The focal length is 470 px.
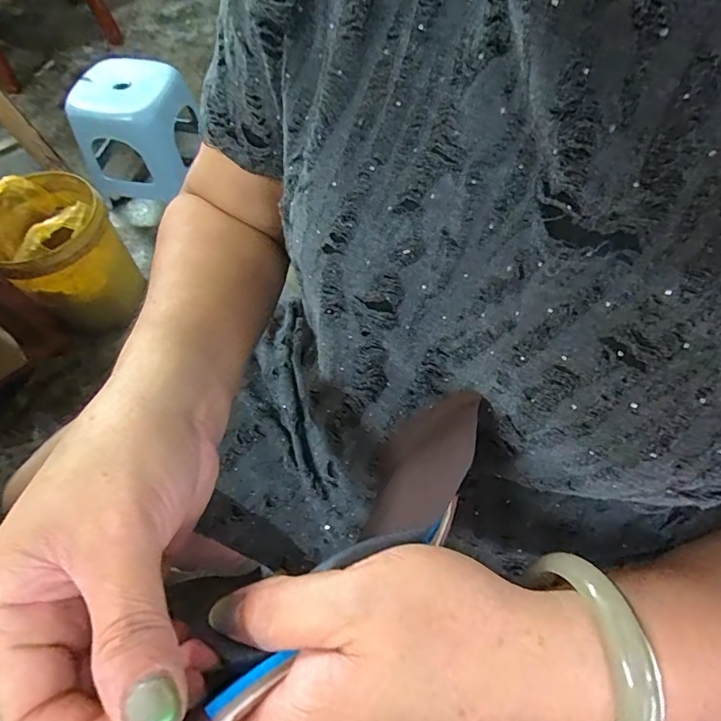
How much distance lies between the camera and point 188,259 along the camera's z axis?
0.933 ft

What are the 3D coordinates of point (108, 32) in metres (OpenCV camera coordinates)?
(-0.980, -1.275, 1.806)

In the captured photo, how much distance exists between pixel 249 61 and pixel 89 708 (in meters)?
0.28

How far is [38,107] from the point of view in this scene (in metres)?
1.67

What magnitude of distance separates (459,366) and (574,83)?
0.13 metres

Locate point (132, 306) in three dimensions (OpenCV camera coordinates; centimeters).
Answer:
(-65.1, -15.5, 133.0)

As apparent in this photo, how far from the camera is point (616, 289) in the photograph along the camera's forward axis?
0.16 m

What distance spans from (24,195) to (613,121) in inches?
49.82

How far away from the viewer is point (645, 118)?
13.7cm

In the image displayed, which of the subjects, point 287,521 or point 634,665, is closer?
point 634,665

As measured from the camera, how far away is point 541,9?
0.13m

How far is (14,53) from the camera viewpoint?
1929mm

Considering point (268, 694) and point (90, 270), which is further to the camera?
point (90, 270)

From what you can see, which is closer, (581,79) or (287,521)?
(581,79)

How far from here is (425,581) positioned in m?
0.15

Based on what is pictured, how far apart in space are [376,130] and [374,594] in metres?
0.18

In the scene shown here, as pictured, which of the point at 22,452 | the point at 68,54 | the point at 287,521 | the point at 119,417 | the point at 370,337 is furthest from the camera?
the point at 68,54

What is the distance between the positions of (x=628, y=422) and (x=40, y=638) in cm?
20.6

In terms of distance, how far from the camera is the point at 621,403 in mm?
167

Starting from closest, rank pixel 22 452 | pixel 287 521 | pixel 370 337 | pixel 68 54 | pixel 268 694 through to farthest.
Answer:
pixel 268 694 → pixel 370 337 → pixel 287 521 → pixel 22 452 → pixel 68 54

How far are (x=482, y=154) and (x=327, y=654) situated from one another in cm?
18.3

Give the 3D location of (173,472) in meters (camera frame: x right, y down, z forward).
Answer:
(-0.068, 0.041, 0.168)

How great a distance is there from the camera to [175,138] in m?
1.25
